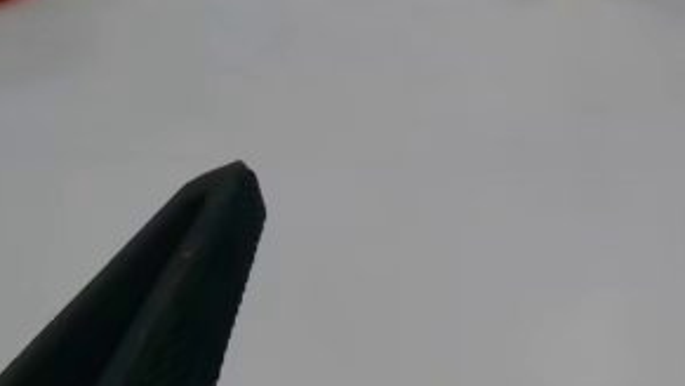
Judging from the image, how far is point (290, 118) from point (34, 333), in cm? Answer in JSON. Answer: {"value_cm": 14.8}
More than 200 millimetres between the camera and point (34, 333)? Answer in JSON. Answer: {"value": true}
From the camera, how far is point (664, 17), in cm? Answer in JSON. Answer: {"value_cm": 43.7}
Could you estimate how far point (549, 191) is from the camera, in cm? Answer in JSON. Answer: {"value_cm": 33.0}
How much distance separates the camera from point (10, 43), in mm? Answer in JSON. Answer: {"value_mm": 448}
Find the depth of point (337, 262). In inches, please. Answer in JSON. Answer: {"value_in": 12.1}
